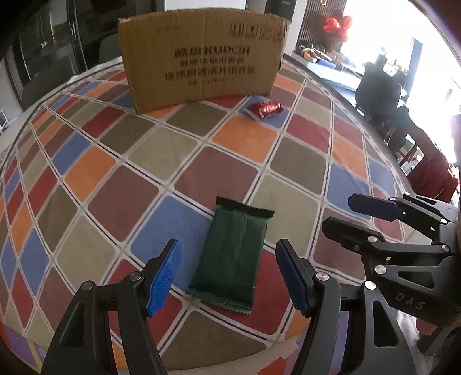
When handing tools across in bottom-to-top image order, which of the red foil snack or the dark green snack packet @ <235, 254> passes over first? the dark green snack packet
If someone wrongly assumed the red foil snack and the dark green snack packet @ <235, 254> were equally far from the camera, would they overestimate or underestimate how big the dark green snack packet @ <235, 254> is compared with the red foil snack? overestimate
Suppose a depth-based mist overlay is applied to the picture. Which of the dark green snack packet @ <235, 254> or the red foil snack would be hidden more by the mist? the red foil snack
